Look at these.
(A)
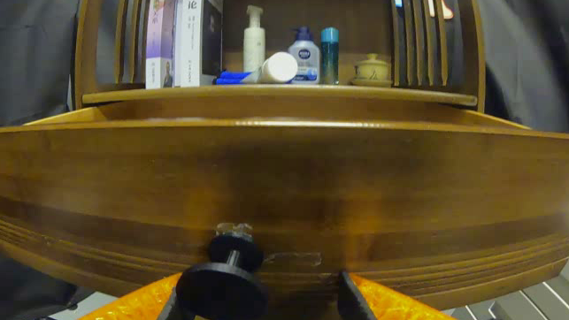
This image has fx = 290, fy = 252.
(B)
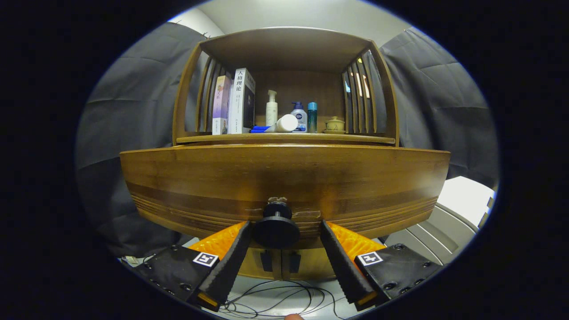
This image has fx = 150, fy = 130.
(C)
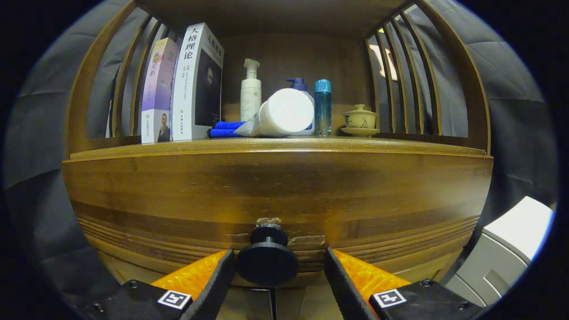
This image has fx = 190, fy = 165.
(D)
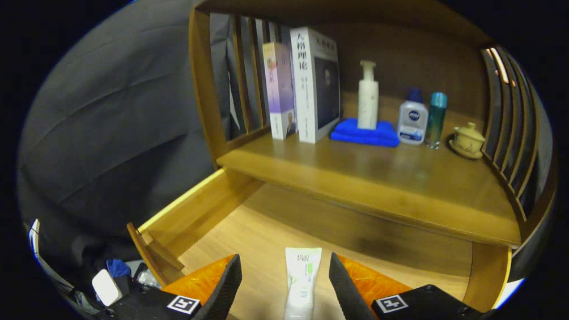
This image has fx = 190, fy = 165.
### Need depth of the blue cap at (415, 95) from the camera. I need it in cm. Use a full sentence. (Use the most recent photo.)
Seen from the camera, the blue cap at (415, 95) lies at a depth of 27.7 cm.

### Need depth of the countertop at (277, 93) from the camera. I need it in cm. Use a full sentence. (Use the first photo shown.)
The distance between the lens and the countertop at (277, 93) is 30.4 cm.

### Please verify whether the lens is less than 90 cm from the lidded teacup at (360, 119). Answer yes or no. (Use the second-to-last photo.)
Yes

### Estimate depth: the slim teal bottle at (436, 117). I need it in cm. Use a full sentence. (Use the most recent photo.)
Looking through the camera, the slim teal bottle at (436, 117) is about 27.4 cm away.

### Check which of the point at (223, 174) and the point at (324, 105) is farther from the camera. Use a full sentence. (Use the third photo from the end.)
Of the point at (223, 174) and the point at (324, 105), the one with the larger depth is the point at (324, 105).

